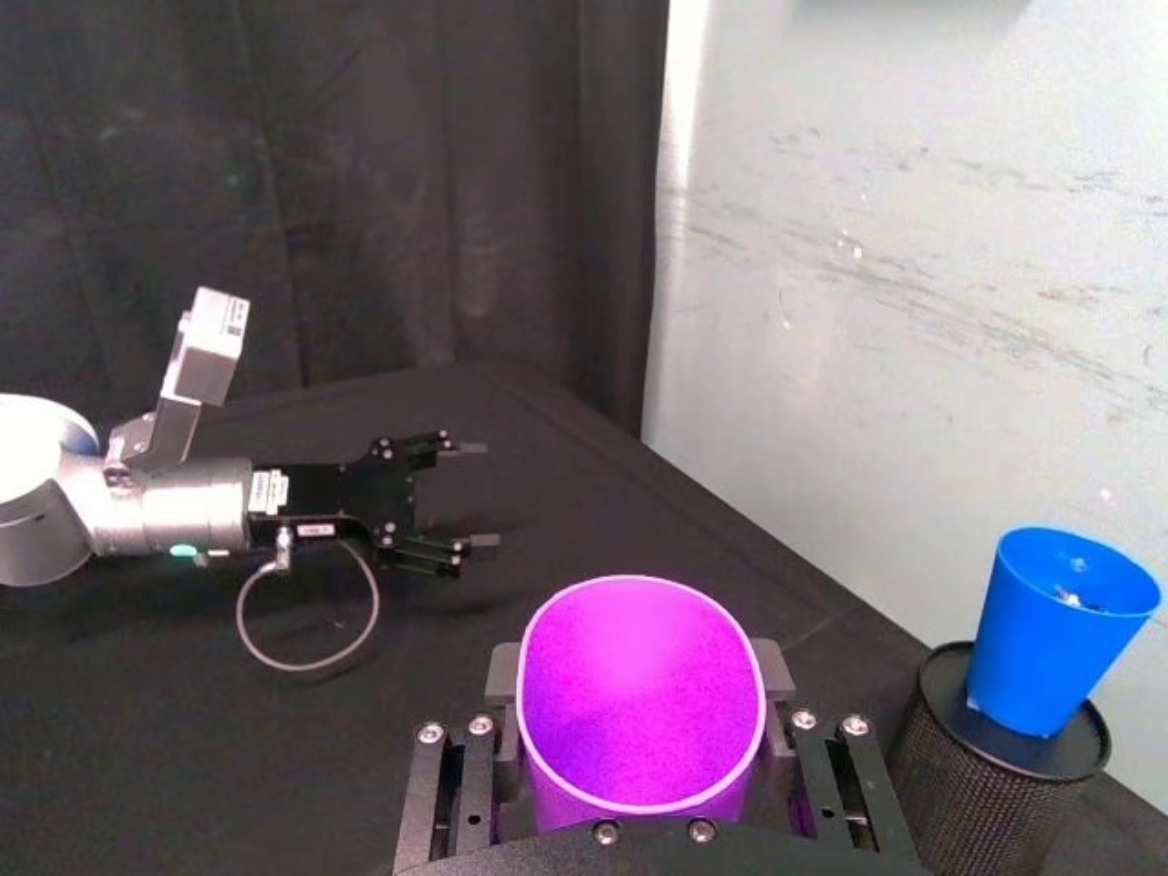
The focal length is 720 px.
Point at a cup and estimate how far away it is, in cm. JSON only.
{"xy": [1035, 667], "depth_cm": 31.1}
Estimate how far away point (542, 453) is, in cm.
74.0
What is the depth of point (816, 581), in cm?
57.3
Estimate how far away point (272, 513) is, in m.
0.42
